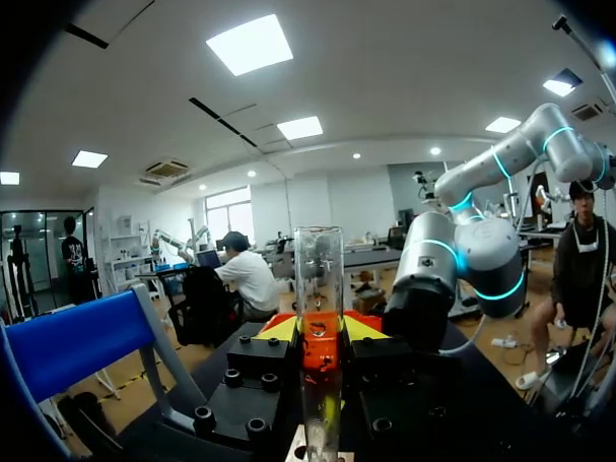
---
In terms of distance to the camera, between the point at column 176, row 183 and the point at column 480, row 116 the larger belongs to the point at column 176, row 183.
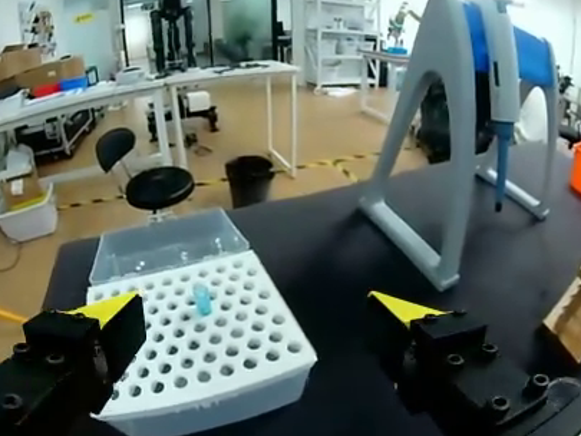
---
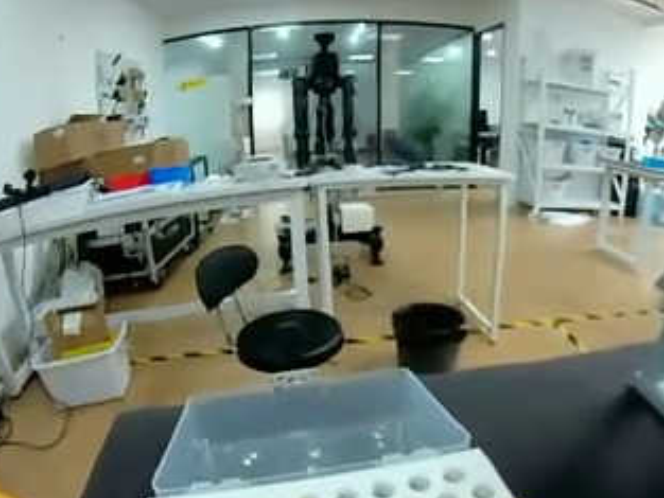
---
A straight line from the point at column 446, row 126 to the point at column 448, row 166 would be 4.14 m long.
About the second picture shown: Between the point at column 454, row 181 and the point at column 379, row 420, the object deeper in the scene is the point at column 454, row 181.
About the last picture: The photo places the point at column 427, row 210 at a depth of 4.46 m.
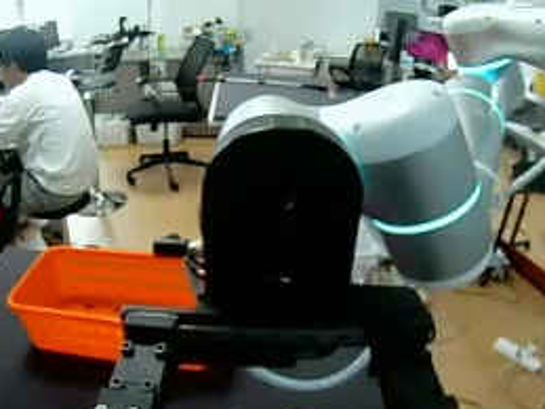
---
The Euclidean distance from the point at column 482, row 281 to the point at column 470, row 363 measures 0.69 m.
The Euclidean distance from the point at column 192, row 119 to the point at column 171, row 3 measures 2.64 m.
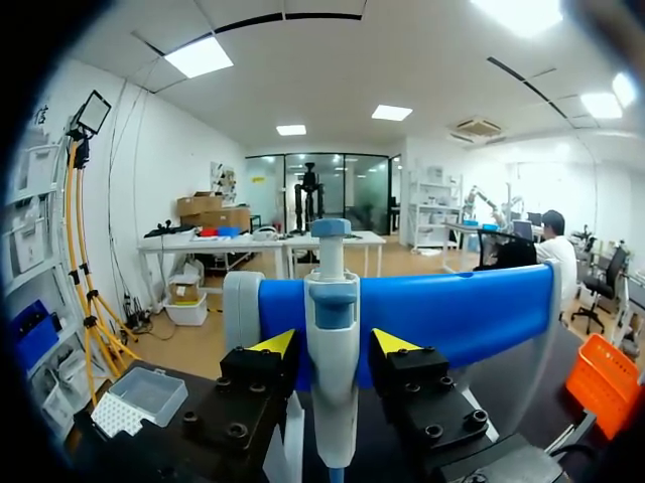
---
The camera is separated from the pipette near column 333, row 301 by 0.08 m.
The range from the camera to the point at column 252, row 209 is 5.51 m.
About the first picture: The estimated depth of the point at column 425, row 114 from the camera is 2.61 m.
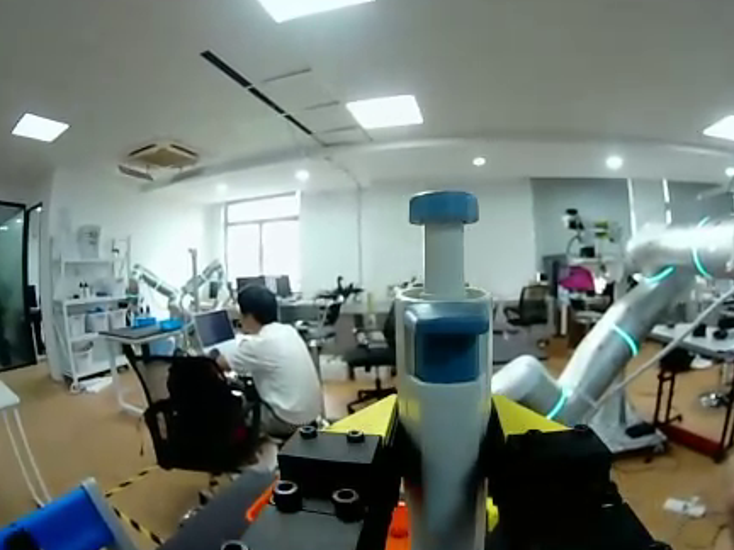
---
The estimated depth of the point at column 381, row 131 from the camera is 3.60 m.
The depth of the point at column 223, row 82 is 2.29 m.
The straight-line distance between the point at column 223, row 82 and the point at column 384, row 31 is 1.27 m.
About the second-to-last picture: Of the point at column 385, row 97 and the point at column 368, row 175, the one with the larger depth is the point at column 368, row 175.
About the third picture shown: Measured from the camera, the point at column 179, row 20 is 5.04 m away.
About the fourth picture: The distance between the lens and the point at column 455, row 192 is 0.32 m.
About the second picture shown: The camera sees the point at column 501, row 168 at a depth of 0.24 m.
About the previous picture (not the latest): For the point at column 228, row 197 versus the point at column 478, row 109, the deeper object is the point at column 228, row 197.
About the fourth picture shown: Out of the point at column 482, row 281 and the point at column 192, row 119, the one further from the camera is the point at column 192, row 119.
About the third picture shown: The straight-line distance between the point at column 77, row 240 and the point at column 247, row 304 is 1.53 m.
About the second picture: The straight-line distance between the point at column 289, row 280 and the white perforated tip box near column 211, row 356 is 0.14 m.
